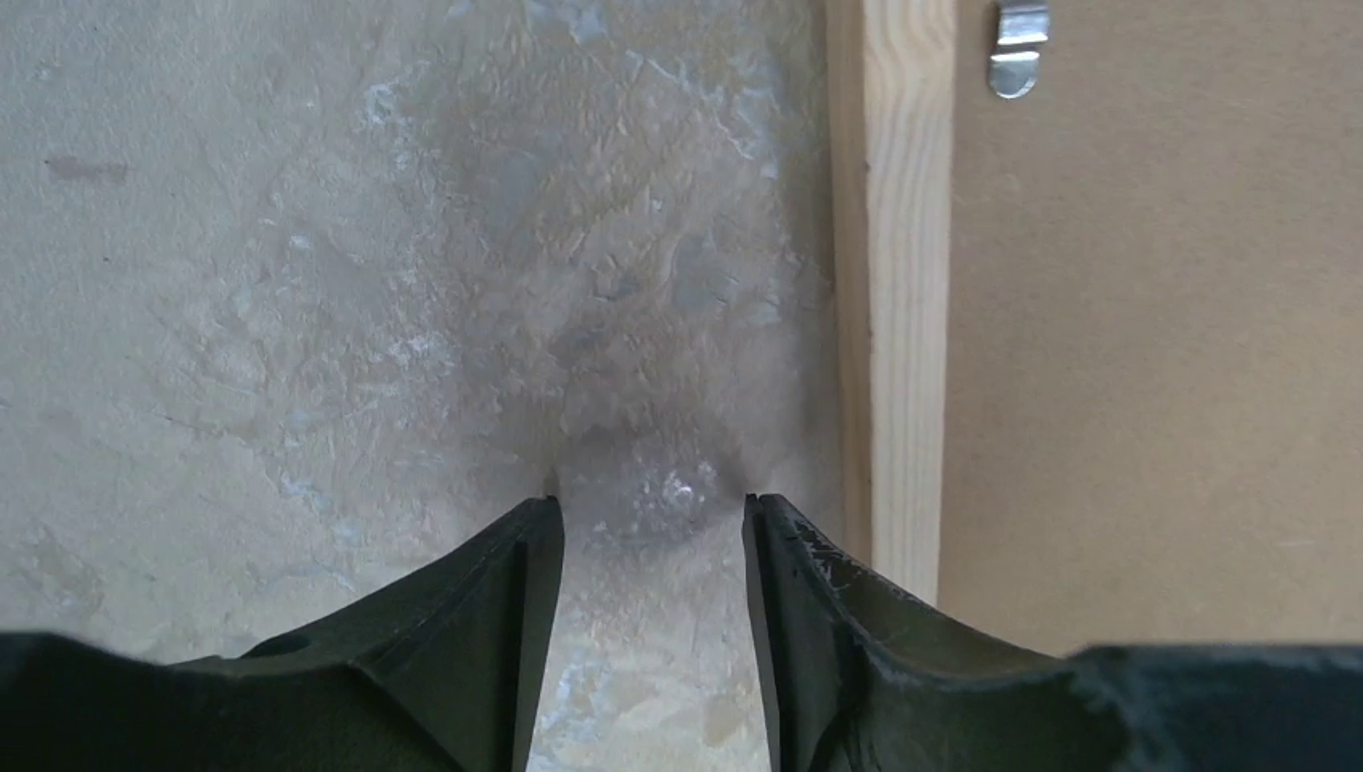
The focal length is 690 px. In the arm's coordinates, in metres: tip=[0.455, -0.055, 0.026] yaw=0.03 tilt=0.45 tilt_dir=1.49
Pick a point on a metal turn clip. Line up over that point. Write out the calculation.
Metal turn clip: pixel (1015, 71)
Going straight down, the gripper lands at: (655, 493)
Error right in the picture: about 0.066 m
Error up in the picture: about 0.086 m
Picture right, in the arm's axes = (cos(yaw), sin(yaw)) = (cos(0.03), sin(0.03)) = (1.000, 0.030)
Picture up, in the arm's axes = (-sin(yaw), cos(yaw)) = (-0.030, 1.000)
Move = error right * picture right + error up * picture up = 0.066 * (1.000, 0.030) + 0.086 * (-0.030, 1.000) = (0.063, 0.088) m
Target = tip + move = (0.455, -0.055) + (0.063, 0.088) = (0.518, 0.033) m
Distance to move = sqrt(0.063^2 + 0.088^2) = 0.108 m
Already lined up (within 0.02 m)? 0.108 >= 0.02, so no
